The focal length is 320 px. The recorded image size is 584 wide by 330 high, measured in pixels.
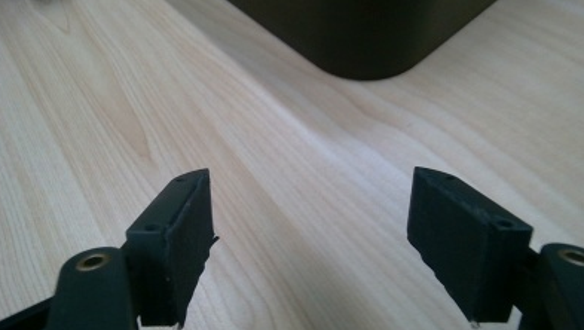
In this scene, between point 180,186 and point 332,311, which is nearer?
point 180,186

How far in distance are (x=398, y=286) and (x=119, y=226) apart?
134 millimetres

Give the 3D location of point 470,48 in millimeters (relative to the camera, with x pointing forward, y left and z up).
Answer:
(194, -106, 69)

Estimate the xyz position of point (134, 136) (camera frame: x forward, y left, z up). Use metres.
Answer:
(0.184, 0.091, 0.017)

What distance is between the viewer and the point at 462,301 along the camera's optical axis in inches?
2.99

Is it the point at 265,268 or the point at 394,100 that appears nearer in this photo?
the point at 265,268

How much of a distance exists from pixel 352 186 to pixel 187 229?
99 mm

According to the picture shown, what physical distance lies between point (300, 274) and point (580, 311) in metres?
0.101

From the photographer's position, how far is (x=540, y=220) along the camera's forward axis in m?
0.143

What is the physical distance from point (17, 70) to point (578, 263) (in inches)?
12.09

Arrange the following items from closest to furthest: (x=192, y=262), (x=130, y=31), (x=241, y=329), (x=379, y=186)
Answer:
(x=192, y=262)
(x=241, y=329)
(x=379, y=186)
(x=130, y=31)

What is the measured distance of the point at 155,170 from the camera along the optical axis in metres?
0.172

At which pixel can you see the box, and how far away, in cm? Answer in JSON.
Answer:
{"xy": [363, 33], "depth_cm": 16.0}

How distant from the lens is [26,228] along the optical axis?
0.532 ft

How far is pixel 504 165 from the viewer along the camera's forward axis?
157mm

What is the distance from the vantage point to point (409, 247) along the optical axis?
0.142 metres

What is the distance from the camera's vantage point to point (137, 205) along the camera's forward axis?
163mm

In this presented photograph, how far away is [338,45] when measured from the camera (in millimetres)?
172
